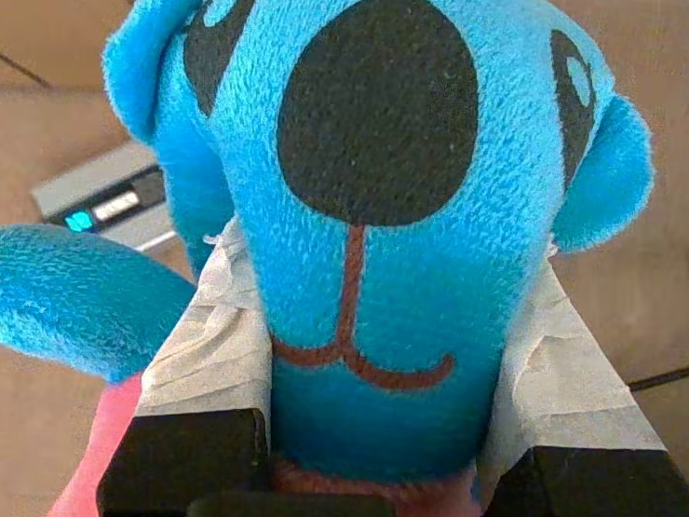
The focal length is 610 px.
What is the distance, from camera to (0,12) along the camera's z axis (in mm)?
414

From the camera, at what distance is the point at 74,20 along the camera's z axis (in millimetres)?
431

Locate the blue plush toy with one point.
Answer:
(383,176)

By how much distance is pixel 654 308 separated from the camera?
0.593m

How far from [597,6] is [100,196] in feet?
1.699

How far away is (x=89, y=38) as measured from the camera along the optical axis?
46.3cm

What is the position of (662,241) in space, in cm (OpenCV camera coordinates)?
(30.4, -1.7, 59.5)

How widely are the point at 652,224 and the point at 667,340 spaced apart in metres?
0.111

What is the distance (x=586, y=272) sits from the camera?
0.594 metres

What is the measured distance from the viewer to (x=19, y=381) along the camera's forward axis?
597mm

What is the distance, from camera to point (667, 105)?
599 millimetres

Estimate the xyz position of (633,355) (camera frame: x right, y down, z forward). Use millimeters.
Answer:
(274, 92, 592)

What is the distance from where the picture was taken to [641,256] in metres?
0.594
